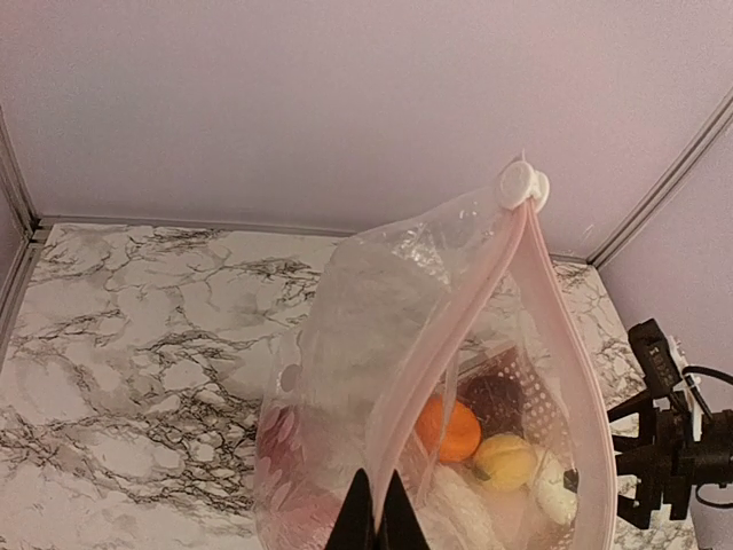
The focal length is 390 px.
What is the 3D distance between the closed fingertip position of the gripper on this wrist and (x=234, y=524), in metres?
0.35

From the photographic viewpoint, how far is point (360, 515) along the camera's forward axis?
0.07 metres

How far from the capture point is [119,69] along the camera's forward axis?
14.30 inches

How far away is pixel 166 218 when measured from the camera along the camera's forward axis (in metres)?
0.56

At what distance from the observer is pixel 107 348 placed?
0.40 m

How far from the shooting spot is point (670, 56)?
0.43m

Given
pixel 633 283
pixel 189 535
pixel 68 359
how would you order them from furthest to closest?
pixel 633 283 > pixel 68 359 > pixel 189 535

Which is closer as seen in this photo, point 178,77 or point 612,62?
point 178,77

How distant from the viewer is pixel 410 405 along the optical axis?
6.1 cm

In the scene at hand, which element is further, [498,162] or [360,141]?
[498,162]

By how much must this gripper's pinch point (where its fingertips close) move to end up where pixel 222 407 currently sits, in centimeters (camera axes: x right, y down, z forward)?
(-17.8, 9.3, 32.3)

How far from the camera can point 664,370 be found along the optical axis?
0.21 meters

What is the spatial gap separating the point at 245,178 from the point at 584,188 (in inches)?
23.99

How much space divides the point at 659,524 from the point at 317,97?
0.88 metres

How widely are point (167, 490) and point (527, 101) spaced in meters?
0.69

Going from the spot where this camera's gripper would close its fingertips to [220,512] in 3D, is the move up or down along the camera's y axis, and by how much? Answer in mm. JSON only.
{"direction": "down", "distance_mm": 193}

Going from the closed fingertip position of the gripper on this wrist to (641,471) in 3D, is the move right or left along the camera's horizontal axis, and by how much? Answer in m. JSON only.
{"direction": "right", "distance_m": 0.181}

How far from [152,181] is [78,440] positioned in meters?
0.38

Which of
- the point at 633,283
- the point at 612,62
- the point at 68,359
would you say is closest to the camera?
the point at 68,359

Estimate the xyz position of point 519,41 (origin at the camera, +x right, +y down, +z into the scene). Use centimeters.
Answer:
(19.4, -32.0, 42.3)

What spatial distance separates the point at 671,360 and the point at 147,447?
1.643 feet

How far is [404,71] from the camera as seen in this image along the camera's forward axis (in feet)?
1.47

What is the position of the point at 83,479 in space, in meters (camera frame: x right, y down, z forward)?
(-0.321, 0.218, 0.306)

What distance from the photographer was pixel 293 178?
0.56 metres

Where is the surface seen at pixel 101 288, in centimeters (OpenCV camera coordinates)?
(-37.8, 0.8, 44.7)

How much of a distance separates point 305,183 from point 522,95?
13.87 inches

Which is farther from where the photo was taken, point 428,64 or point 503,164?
point 503,164
